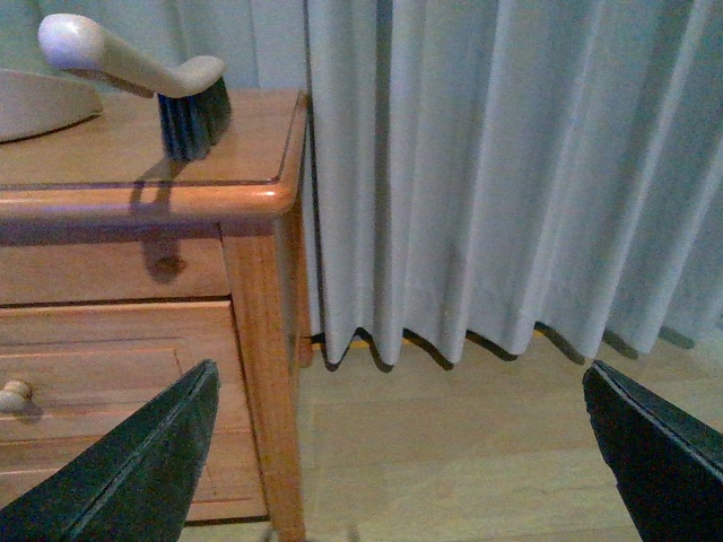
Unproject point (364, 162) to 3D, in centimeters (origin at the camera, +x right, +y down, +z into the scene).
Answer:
(0.4, -18.4, 72.4)

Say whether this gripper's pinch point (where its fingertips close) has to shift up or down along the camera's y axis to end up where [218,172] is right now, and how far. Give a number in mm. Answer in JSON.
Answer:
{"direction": "up", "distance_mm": 101}

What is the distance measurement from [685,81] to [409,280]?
519 mm

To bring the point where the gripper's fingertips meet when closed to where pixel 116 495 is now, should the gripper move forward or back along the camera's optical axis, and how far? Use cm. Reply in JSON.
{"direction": "back", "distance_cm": 3.3}

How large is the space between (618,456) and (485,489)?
0.676m

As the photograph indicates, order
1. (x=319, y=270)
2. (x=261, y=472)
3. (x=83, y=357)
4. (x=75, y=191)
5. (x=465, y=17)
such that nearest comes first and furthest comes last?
1. (x=75, y=191)
2. (x=83, y=357)
3. (x=261, y=472)
4. (x=465, y=17)
5. (x=319, y=270)

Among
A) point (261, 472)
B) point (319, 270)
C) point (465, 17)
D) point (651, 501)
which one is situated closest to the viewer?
point (651, 501)

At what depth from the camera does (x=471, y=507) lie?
65.7 cm

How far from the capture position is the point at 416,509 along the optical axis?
651mm

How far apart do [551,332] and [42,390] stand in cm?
93.8

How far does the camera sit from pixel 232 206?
312mm

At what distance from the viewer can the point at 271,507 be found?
0.529 meters

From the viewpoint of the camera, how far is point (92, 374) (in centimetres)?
39.5

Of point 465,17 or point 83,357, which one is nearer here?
point 83,357

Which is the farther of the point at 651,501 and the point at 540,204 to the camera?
the point at 540,204

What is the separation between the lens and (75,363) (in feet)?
1.272

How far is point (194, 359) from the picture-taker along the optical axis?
393mm

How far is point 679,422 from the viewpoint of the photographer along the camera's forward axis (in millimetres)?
77

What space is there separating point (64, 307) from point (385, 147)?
0.477 m

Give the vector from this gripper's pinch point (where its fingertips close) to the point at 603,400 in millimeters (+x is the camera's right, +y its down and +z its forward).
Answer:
(43, 4, -7)

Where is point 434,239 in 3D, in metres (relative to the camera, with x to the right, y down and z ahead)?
(0.128, -0.065, 0.799)

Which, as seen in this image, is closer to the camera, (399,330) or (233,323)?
(233,323)

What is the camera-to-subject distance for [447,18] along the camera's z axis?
61.0 centimetres

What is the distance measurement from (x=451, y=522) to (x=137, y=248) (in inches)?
22.05

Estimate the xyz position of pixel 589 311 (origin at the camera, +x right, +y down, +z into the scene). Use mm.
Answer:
(435, 67, 858)

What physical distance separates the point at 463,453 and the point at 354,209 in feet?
1.460

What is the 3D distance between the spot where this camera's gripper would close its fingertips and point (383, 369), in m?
0.844
